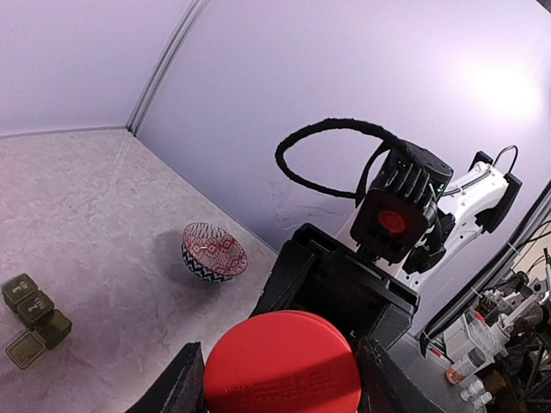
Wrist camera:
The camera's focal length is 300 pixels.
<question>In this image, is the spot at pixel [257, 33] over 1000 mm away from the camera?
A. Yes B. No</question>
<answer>B</answer>
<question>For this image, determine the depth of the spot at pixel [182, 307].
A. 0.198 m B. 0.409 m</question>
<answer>B</answer>
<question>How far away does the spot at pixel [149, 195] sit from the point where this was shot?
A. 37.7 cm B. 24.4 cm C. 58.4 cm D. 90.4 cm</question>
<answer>C</answer>
